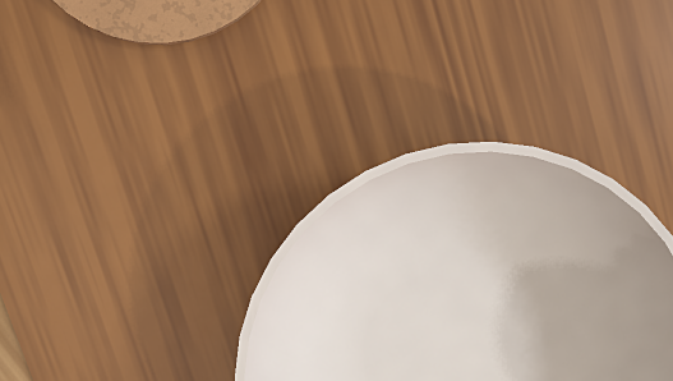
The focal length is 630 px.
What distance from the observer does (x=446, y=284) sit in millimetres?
232

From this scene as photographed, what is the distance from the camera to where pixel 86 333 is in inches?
8.76

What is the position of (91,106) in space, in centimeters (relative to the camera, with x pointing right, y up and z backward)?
(-8.8, 3.0, -21.9)

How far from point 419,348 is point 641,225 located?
0.084 metres

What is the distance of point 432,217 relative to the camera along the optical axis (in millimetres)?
225

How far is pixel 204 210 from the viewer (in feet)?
0.739

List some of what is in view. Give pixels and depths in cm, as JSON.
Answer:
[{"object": "bowl", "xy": [471, 349], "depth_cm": 23.4}]

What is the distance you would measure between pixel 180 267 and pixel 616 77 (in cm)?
17.2

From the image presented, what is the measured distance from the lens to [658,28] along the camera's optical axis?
24.0 centimetres

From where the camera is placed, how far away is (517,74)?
235 millimetres

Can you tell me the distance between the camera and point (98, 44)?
219mm

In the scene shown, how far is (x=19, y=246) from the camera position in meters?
0.218

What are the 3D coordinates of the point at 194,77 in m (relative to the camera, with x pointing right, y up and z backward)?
(-0.051, 0.040, -0.223)
